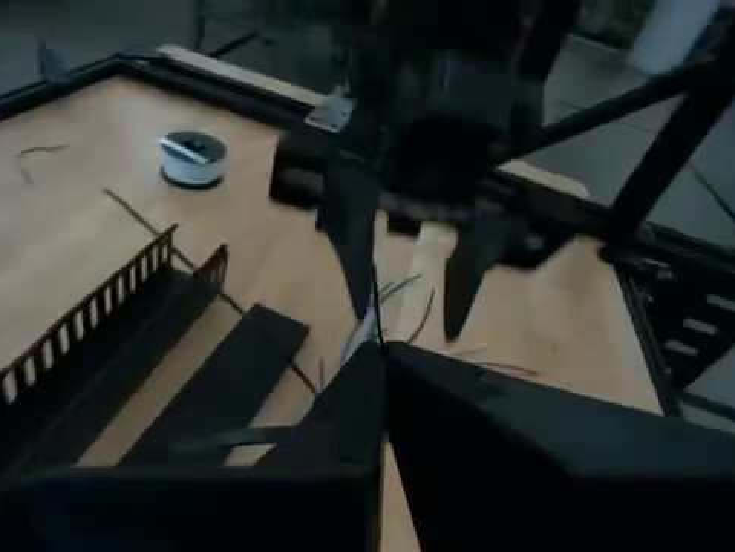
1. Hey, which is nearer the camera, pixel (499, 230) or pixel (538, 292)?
pixel (499, 230)
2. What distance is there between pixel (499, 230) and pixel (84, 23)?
roughly 3642 millimetres
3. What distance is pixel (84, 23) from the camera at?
roughly 3011 millimetres
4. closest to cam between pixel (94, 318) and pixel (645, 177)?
pixel (94, 318)
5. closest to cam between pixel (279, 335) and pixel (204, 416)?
pixel (204, 416)
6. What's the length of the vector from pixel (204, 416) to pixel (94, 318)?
roughly 113 millimetres
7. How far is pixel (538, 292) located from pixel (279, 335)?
roughly 298 millimetres
